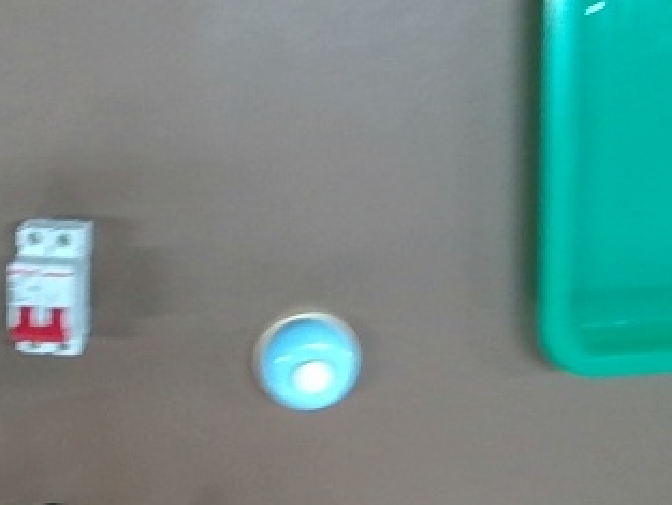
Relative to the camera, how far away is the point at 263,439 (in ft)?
1.820

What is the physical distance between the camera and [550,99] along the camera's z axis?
1.659 ft

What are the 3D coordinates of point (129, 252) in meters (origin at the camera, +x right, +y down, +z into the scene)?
(-0.130, 0.000, 0.516)

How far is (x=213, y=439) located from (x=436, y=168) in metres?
0.229

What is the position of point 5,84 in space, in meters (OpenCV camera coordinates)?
(-0.199, -0.102, 0.484)

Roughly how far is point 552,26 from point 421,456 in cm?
28.4

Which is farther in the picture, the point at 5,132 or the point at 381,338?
the point at 381,338

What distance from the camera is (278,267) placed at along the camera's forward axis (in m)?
0.531

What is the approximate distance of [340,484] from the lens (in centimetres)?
56.9

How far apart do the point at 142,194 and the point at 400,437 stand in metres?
0.236

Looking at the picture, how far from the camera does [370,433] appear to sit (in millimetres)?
564

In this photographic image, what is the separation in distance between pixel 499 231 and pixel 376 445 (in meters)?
0.164

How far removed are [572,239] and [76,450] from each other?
0.352 m

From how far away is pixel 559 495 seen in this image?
594 mm

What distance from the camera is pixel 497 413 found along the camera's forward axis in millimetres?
574

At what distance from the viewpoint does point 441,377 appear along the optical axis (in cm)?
56.3

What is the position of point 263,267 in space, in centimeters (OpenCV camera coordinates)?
(-4.7, 1.0, 53.0)

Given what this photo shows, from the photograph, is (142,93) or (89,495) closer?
(142,93)

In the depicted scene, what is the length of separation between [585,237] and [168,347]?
27.5 centimetres

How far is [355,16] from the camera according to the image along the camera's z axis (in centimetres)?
50.7

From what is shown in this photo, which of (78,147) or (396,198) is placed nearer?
(78,147)
